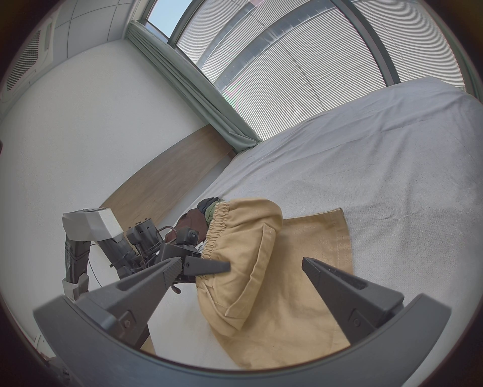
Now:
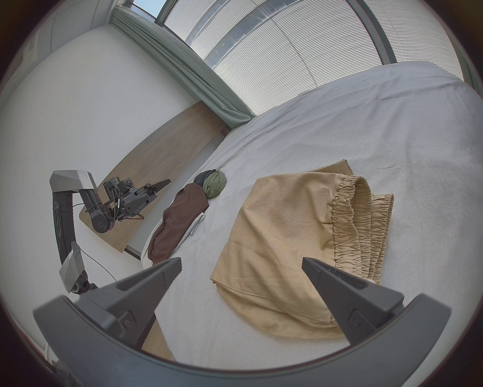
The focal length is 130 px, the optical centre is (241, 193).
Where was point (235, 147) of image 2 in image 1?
[239, 174]
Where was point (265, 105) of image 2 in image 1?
[271, 130]
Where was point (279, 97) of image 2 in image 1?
[284, 123]
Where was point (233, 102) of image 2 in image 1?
[240, 126]
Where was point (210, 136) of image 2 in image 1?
[217, 159]
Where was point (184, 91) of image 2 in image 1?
[194, 114]
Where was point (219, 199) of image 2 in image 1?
hidden
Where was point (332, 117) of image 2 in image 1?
[333, 152]
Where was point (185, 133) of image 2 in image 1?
[193, 156]
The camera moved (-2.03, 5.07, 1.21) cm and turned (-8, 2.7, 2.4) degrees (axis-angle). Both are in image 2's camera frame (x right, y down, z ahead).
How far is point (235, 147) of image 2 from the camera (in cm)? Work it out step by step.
Same point in image 1: (239, 174)
Lens distortion: small
Corrected for the turn = (239, 174) rotated by (8, -2.7, -2.4) degrees = (231, 155)
Parallax in y = 155 - 147 = 8 px, too small to triangulate
Estimated depth ≈ 76.1 cm
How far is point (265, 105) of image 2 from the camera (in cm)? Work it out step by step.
Same point in image 1: (271, 130)
Lens distortion: too large to triangulate
Estimated depth ≈ 107.9 cm
